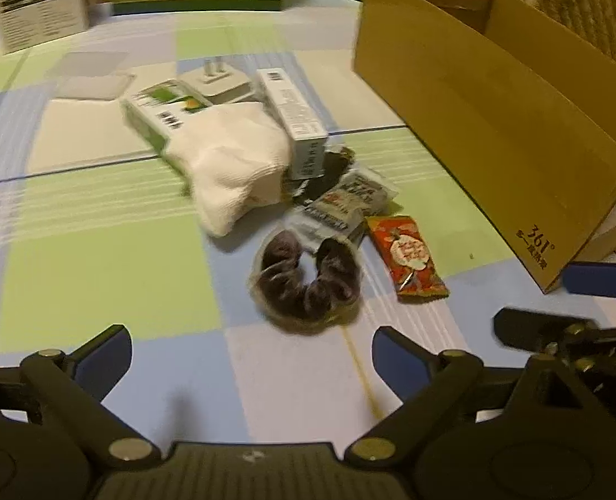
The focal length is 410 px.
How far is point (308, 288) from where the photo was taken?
0.727ft

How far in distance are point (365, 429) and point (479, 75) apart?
25.7 centimetres

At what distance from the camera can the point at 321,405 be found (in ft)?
0.695

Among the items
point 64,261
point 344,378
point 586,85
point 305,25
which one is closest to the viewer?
point 344,378

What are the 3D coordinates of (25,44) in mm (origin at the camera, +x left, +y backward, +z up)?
(383, -423, 285)

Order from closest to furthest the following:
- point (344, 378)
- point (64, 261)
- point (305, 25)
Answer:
point (344, 378) → point (64, 261) → point (305, 25)

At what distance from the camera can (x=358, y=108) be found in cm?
40.1

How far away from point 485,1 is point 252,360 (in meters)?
0.499

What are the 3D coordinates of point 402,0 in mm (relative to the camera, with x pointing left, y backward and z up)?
(-94, -326, 225)

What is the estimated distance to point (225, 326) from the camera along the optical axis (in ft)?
0.770

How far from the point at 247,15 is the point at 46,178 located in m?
0.396

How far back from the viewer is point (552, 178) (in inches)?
9.70

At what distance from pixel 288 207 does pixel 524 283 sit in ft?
0.621

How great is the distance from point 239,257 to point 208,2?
457mm

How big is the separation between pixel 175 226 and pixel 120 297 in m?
0.066

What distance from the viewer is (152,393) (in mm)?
201

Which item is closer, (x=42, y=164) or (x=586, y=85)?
(x=42, y=164)

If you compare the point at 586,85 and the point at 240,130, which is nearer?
the point at 240,130

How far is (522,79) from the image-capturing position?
24.1 cm

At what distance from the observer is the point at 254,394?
0.211m

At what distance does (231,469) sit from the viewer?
0.057 metres

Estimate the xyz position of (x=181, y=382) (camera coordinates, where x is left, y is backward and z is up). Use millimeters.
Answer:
(67, -209, -72)

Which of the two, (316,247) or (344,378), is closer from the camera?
(344,378)
